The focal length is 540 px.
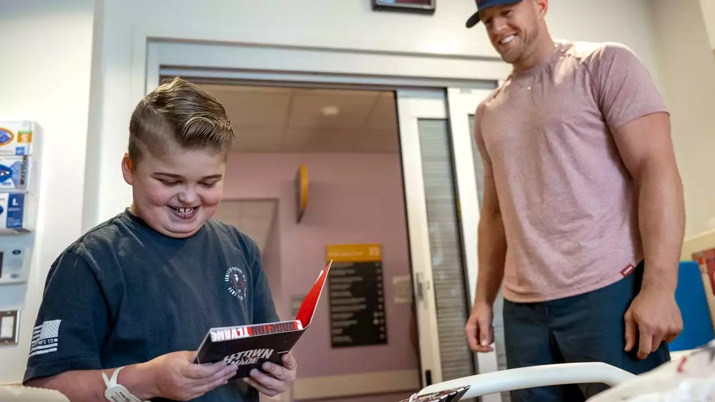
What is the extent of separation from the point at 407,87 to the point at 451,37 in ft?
0.84

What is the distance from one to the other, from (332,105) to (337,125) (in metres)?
0.36

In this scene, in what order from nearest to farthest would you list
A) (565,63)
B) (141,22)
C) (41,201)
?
(565,63) < (41,201) < (141,22)

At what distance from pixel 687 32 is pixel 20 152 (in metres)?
2.36

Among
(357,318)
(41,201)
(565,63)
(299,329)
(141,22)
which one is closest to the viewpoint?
(299,329)

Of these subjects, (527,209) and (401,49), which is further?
(401,49)

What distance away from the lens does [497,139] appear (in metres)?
1.36

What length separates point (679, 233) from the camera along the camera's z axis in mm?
1057

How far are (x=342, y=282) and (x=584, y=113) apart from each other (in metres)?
2.71

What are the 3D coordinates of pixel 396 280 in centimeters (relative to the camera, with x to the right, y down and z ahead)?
(28, 57, 384)

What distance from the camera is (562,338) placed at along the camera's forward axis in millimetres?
1138

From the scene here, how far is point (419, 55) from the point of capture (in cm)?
206

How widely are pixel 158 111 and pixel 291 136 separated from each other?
2831 mm

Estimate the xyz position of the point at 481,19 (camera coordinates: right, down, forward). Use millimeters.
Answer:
(331, -485, 1434)

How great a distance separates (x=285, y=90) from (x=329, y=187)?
3.73 feet

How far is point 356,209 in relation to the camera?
3.96 meters

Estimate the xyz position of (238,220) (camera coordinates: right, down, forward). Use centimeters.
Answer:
(-100, 17, 453)

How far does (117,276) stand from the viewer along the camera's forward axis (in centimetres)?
82

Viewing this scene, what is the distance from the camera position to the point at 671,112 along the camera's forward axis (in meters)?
2.17

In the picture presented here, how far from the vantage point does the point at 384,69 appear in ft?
6.61

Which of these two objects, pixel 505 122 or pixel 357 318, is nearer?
pixel 505 122

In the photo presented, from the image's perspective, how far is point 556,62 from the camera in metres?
1.29

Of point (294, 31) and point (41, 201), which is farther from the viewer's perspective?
point (294, 31)
